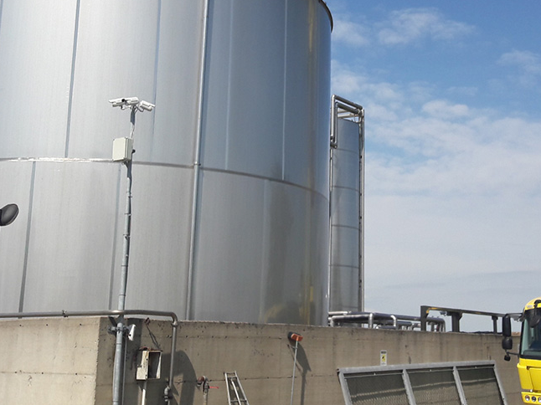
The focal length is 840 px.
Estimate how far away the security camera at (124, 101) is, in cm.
1118.8
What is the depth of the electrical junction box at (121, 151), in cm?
1118.8
